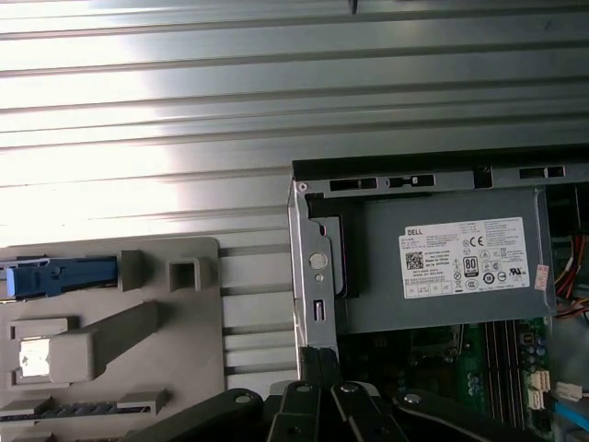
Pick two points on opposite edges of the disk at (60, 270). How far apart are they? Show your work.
Physical size ~ 2.4 cm
Edge pixels: (59, 258), (64, 292)
Size in the image = sqrt((64 - 59)**2 + (292 - 258)**2) = 34 px
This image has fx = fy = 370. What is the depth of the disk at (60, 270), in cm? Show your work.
Distance = focal length * physical size / size in the image = 370 * 2.4 / 34 = 26.1 cm
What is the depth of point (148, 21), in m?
0.38
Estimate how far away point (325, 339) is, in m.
0.20
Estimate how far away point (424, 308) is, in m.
0.21
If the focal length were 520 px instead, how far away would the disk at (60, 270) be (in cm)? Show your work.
Distance = focal length * physical size / size in the image = 520 * 2.4 / 34 = 36.7 cm
